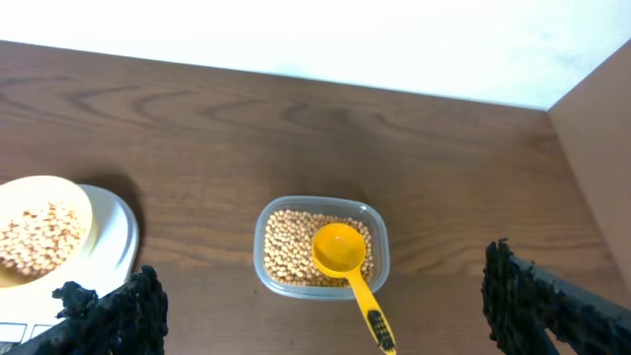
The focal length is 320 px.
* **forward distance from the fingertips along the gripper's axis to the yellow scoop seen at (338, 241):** 0.254 meters.
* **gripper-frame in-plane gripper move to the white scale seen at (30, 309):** Left by 0.303 meters / down by 0.199 meters.
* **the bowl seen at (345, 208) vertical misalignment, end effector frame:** Down by 0.139 meters.
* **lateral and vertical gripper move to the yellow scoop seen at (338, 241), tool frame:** Right by 0.031 meters / down by 0.166 meters.
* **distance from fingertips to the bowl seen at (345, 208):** 0.322 meters.
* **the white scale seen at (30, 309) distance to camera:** 0.339 meters.
